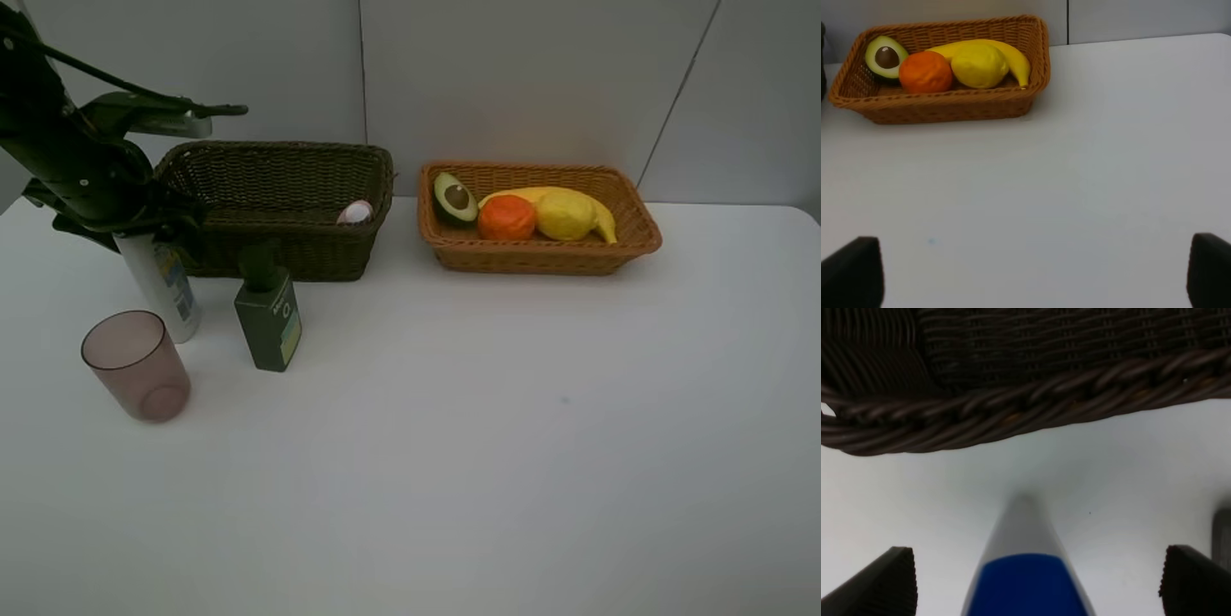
(1) What's the camera depth reading for the spot at pixel column 963, row 441? Tell me briefly.
Solution: Somewhere near 4.6in.
(2) does the spot at pixel column 981, row 354 exceed 20in in distance from the camera
Answer yes or no.
Solution: No.
(3) Now find how far the spot at pixel column 1129, row 476 is from the spot at pixel column 915, row 524. Tell me briefly.
Solution: Straight line: 4.7in.
(4) please estimate depth for the spot at pixel column 935, row 475
Answer in a sentence.
Solution: It's about 8.3in away.
(5) Report the depth value at the spot at pixel column 1129, row 476. Tell me briefly.
Solution: Around 8.4in.
(6) What's the depth to the spot at pixel column 1067, row 509? Tell me briefly.
Solution: Estimated at 8.4in.
(7) is the spot at pixel column 982, row 531 further away than 10in from cam
Answer yes or no.
Solution: No.
(8) What's the depth to the spot at pixel column 915, row 524? Tell me briefly.
Solution: 8.3in or so.
